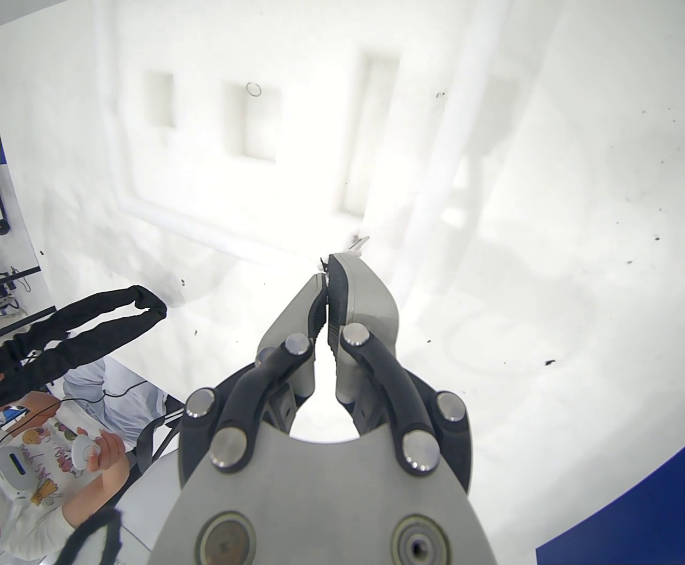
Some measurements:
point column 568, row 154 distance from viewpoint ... 143 mm.
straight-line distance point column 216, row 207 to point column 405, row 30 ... 182 mm.
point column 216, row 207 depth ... 219 mm.
